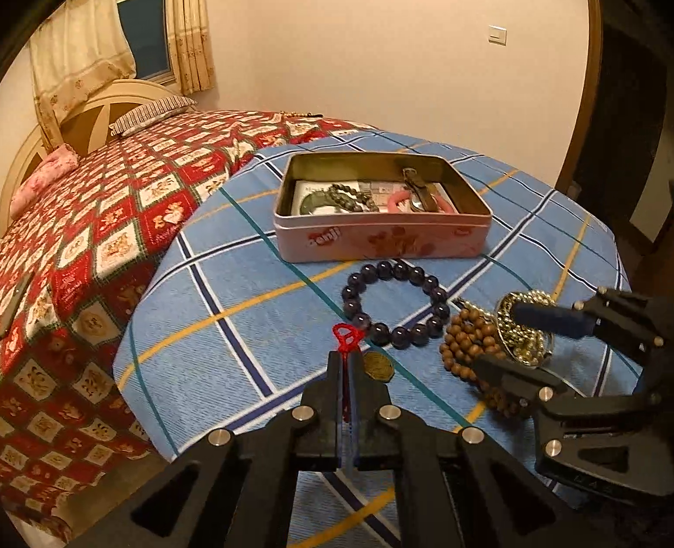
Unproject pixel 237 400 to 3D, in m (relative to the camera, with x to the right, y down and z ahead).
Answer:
(-0.058, 0.073, 0.136)

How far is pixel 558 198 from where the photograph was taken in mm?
325

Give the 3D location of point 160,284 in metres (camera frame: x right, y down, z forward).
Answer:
(-0.160, 0.007, 0.205)

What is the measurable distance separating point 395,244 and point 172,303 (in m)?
0.193

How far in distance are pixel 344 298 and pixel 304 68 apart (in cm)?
197.7

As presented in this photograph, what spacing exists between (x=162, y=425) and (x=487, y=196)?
0.427m

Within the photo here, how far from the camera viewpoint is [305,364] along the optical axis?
158mm

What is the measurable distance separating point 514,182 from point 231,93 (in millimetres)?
2391

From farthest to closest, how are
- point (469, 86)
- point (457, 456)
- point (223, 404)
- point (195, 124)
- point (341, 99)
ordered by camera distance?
point (341, 99)
point (469, 86)
point (195, 124)
point (223, 404)
point (457, 456)

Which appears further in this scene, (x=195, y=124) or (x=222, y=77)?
(x=222, y=77)

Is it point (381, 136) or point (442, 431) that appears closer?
point (442, 431)

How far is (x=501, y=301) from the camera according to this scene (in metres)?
0.180

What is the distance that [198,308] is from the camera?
185 mm

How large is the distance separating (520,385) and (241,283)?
0.201 meters

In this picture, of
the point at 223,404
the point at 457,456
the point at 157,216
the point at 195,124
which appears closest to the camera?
the point at 457,456

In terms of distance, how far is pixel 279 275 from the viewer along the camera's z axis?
0.219 m

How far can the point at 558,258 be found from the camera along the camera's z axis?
0.233 meters

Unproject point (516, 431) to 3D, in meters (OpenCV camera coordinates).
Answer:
(0.109, 0.094, 0.115)

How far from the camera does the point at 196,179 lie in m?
0.389

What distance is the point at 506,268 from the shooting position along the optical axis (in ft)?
0.735

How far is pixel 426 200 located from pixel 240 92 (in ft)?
7.926

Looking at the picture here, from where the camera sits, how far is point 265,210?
0.949 ft

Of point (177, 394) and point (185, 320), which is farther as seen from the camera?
point (185, 320)
